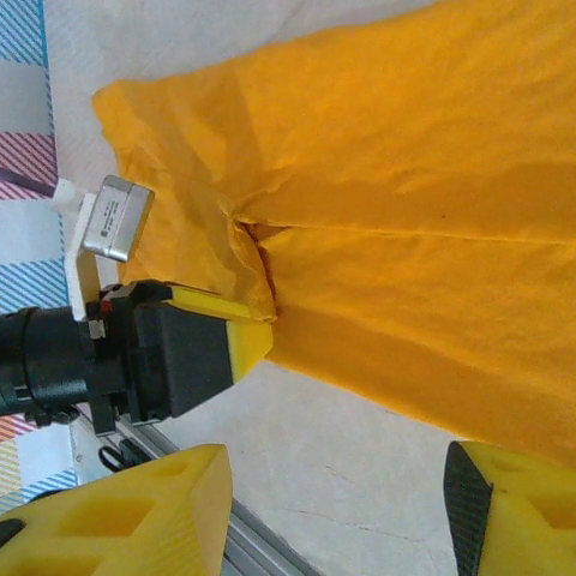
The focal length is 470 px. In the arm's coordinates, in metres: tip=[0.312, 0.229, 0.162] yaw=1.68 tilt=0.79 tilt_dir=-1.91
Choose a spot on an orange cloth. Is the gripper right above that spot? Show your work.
Orange cloth: at (468, 191)
Where the gripper would land: (568, 333)
Offset right in the image ≈ -0.047 m
Offset up in the image ≈ 0.061 m
Image right, in the arm's axes = (cos(yaw), sin(yaw)) = (cos(1.68), sin(1.68)) = (-0.109, 0.994)
Image up, in the arm's axes = (-sin(yaw), cos(yaw)) = (-0.994, -0.109)
Move = offset right × image right + offset up × image up = -0.047 × (-0.109, 0.994) + 0.061 × (-0.994, -0.109) = (-0.056, -0.053) m
Goal = tip + move = (0.312, 0.229) + (-0.056, -0.053) = (0.256, 0.176) m
Distance to move = √((-0.056)² + (-0.053)²) = 0.077 m
Lined up (within 0.02 m)? 0.077 ≥ 0.02, so no
